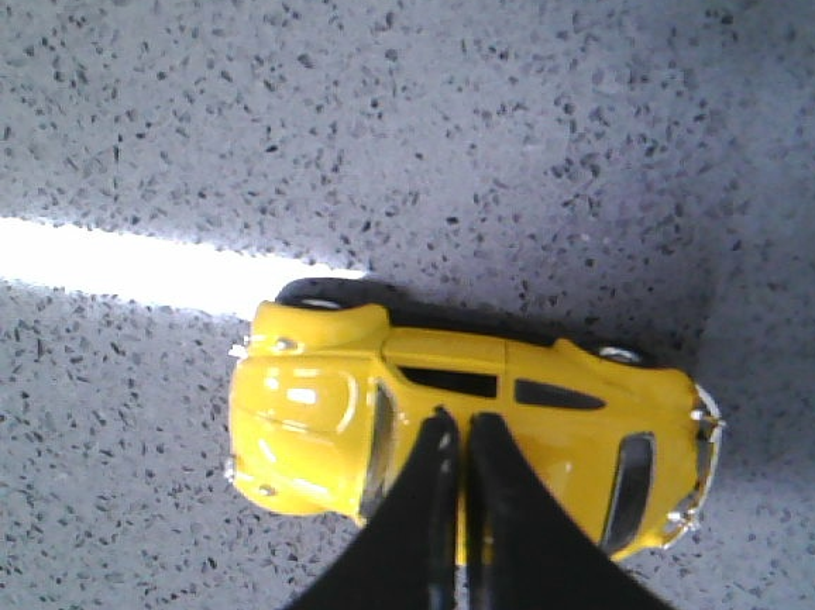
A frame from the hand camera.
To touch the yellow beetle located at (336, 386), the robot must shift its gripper 2.5cm to the left, 0.0cm up and 2.8cm forward.
